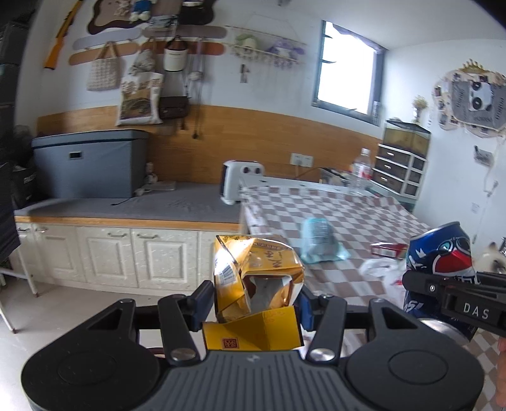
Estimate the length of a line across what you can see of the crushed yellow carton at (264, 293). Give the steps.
True size ≈ 4.9 cm
Opposite edges: (215, 292), (298, 294)
Apparent size = √((298 − 215)² + (294 − 292)²) = 83 px
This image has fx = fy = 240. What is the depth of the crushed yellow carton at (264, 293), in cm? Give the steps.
Depth = focal length × true size ÷ apparent size = 240 × 4.9 ÷ 83 = 14.2 cm
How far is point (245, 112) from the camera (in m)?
1.487
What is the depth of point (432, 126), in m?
1.162
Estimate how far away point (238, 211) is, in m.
1.265
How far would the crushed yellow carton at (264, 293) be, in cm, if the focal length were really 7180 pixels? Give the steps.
Depth = focal length × true size ÷ apparent size = 7180 × 4.9 ÷ 83 = 423.9 cm
